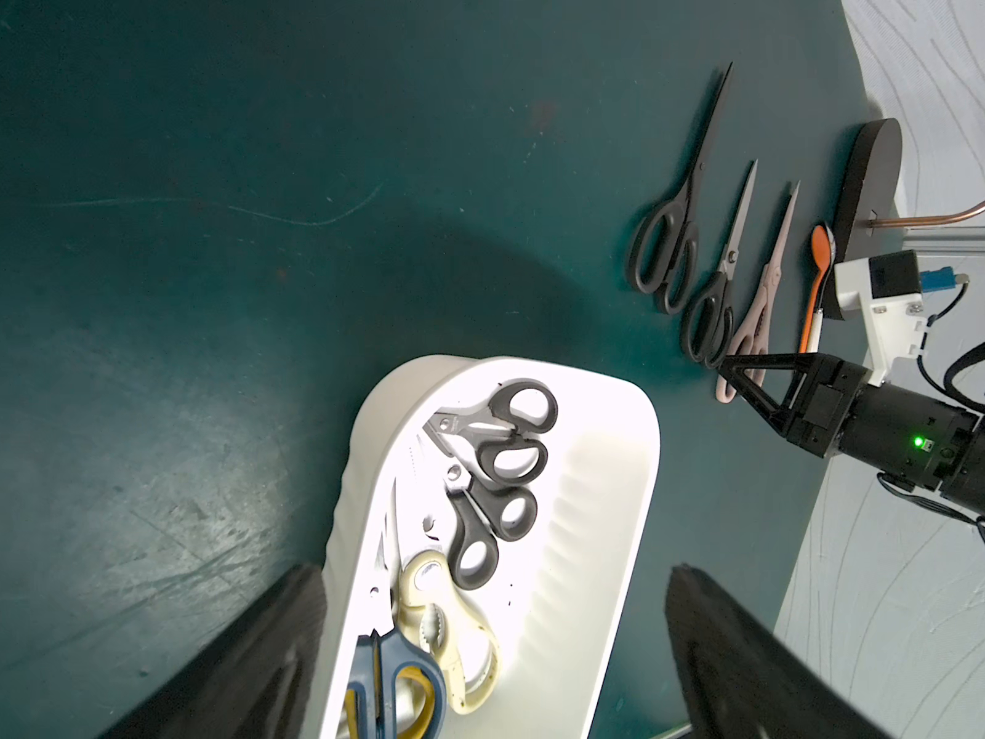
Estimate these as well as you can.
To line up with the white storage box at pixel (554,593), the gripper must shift right.
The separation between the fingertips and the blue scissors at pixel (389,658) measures 13.5cm.
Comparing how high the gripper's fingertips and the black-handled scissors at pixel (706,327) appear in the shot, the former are lower.
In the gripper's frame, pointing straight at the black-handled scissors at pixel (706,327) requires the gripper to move down.
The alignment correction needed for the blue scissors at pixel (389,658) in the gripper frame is 5.0cm to the left and 11.4cm down.
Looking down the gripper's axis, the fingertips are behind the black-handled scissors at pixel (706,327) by 25.4cm.
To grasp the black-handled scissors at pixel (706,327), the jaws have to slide right.
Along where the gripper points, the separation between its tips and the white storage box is 10.6cm.
